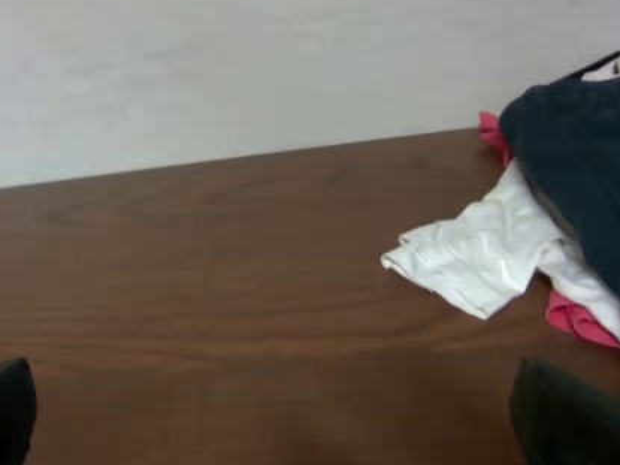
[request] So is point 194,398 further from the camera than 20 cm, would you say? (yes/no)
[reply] yes
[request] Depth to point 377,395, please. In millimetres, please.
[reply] 293 mm
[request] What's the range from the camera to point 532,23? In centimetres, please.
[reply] 54.3 cm
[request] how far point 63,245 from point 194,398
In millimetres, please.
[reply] 274 mm
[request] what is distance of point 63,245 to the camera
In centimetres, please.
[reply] 48.7 cm
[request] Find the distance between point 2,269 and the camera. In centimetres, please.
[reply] 46.1 cm
